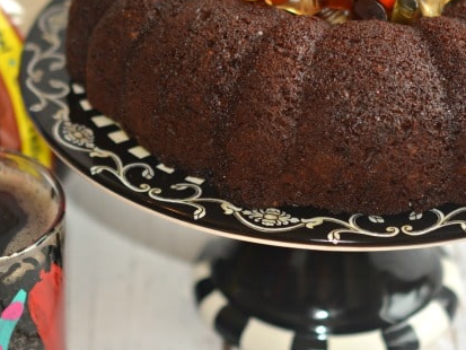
Estimate the distance from the camera to the black and white striped base. [cm] Just the number.
Answer: 79.6
